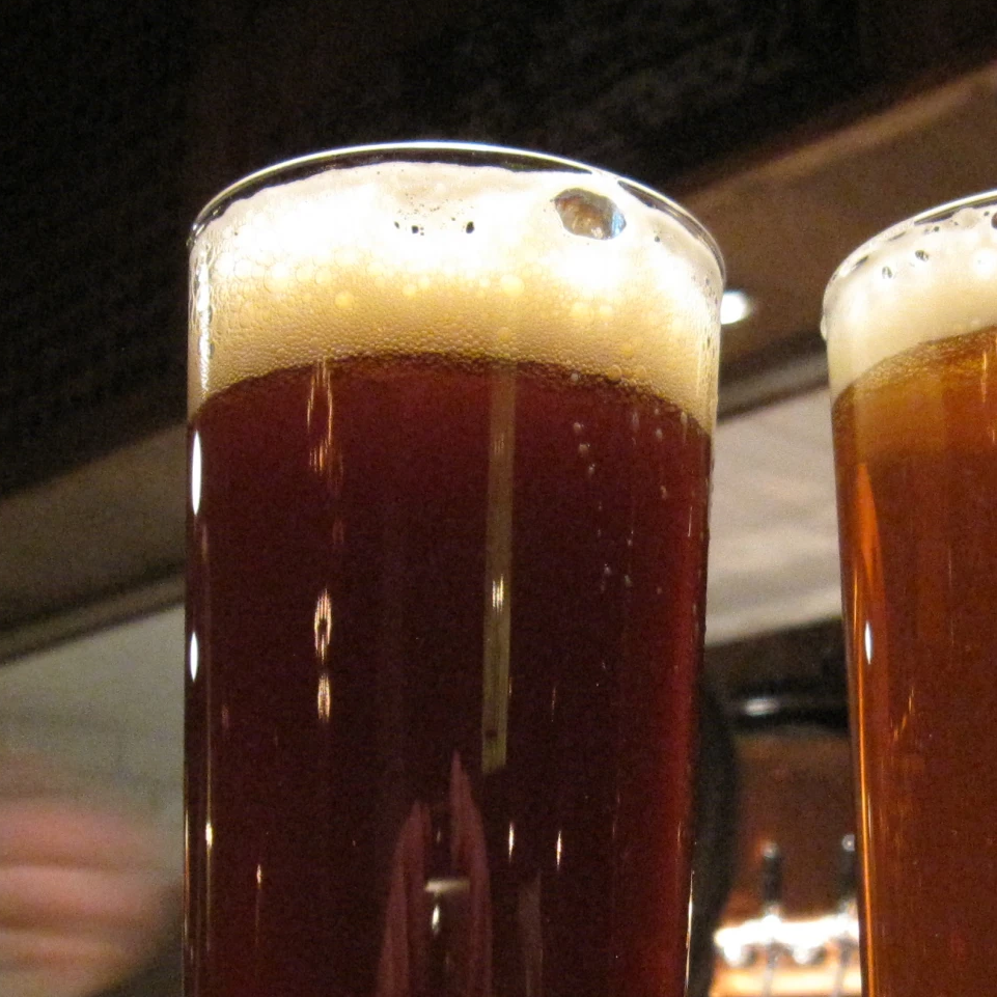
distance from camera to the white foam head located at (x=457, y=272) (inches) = 11.9
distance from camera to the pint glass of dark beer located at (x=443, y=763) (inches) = 11.6
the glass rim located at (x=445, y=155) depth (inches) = 12.0
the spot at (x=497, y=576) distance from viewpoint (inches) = 11.7
